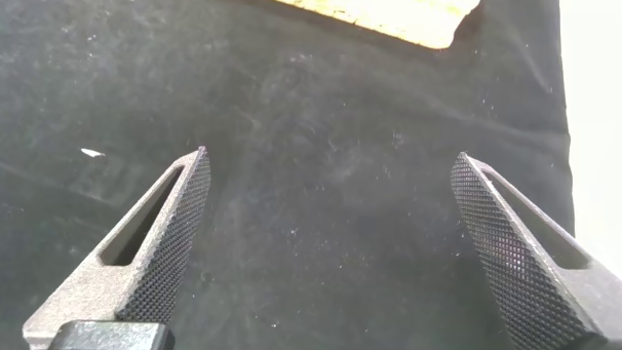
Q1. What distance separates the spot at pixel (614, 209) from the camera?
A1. Around 13.7 inches.

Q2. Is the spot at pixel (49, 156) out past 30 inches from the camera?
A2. No.

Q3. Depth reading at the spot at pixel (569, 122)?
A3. The depth is 15.6 inches.

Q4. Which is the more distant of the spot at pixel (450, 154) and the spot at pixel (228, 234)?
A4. The spot at pixel (450, 154) lies farther out.

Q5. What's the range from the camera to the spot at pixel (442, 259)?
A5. That's 12.2 inches.

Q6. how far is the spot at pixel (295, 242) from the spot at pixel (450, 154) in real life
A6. ~7.5 inches

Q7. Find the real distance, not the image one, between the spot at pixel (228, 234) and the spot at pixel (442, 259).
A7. They're about 7.9 inches apart.

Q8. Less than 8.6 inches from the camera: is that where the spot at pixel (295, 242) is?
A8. No.

